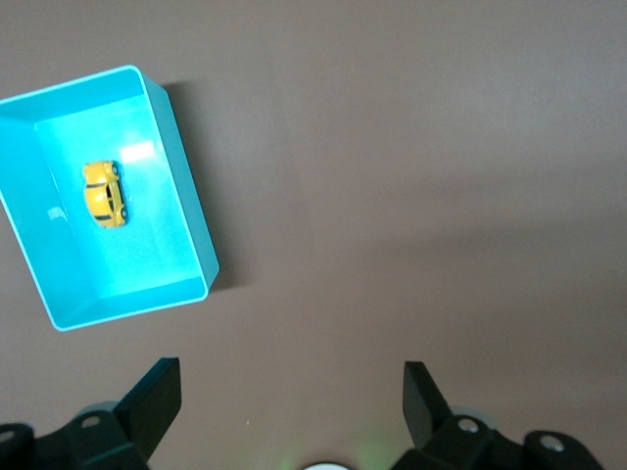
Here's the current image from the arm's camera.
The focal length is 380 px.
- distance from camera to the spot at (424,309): 638 mm
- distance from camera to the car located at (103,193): 572 mm
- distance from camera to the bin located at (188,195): 559 mm
